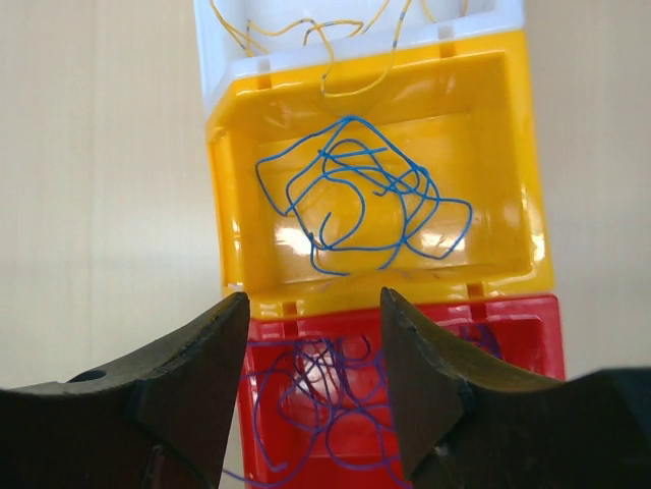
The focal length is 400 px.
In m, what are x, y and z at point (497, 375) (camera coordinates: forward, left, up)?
(0.072, -0.031, -0.023)

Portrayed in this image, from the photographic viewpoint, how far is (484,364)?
0.260 feet

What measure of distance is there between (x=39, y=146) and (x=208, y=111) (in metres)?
0.17

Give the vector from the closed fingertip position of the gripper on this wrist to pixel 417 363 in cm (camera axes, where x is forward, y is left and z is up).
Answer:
(-6.1, -2.5, -0.6)

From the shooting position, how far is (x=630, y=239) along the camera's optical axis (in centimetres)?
24.6

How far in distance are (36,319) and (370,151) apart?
0.949ft

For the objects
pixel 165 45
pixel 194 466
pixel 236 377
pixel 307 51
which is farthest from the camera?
pixel 165 45

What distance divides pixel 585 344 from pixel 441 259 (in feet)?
0.34

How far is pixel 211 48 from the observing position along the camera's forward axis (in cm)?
24.5

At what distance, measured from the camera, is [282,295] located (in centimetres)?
21.4

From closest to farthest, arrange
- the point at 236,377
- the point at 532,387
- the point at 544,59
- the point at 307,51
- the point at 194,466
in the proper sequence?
1. the point at 532,387
2. the point at 194,466
3. the point at 236,377
4. the point at 307,51
5. the point at 544,59

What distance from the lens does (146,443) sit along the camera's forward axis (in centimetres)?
6.6

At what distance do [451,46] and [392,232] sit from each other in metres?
0.12

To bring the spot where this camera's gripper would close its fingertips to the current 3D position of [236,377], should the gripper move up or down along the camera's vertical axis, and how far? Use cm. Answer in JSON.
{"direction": "down", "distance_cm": 2.2}

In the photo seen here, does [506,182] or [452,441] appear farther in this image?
[506,182]

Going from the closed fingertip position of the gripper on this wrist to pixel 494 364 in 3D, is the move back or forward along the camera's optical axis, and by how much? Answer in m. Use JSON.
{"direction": "back", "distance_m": 0.069}

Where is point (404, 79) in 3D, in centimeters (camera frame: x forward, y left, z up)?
(20.3, -3.9, 8.5)

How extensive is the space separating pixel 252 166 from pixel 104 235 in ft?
0.43

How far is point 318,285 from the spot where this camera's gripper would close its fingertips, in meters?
0.08

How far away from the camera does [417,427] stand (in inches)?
3.50

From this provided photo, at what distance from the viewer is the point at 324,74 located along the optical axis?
197 mm

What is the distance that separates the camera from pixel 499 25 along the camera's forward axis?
0.18 meters

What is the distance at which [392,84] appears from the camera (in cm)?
20.6

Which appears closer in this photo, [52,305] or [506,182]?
[506,182]

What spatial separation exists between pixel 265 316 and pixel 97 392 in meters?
0.15

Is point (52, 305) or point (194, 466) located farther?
point (52, 305)

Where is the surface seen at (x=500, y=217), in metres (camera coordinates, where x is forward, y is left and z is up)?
(0.222, -0.096, 0.017)
